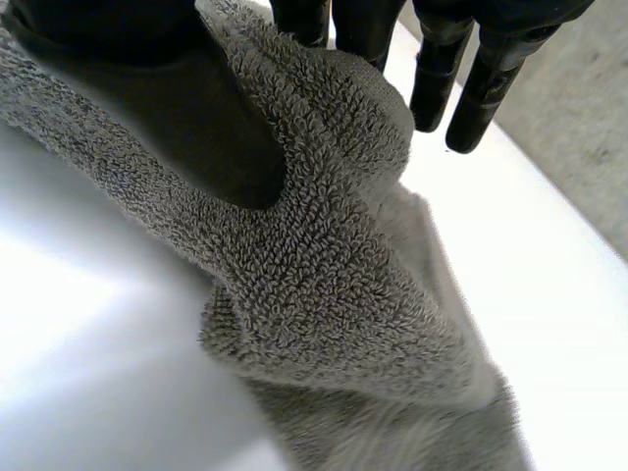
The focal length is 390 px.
what is distance of the spot at pixel (492, 181) to the camera
In centimetres, please. -> 51.2 cm
Any idea how far the spot at pixel (608, 311) is from the spot at pixel (492, 181)? In centimetres, please. -> 20.4 cm
So how far away from us is the spot at pixel (536, 391) in this picture? In centimetres, please. -> 32.9 cm
Can you estimate how far the spot at pixel (490, 324) is from the spot at pixel (477, 314)? In centimetres, please. -> 1.5 cm
depth from camera for the spot at pixel (608, 311)
In centimetres, please. -> 44.7 cm
Could you check if the spot at pixel (490, 324) is closer to the camera than 56 cm? Return a boolean. -> True
Say the depth of the spot at pixel (588, 212). In centimetres, please. -> 57.5 cm
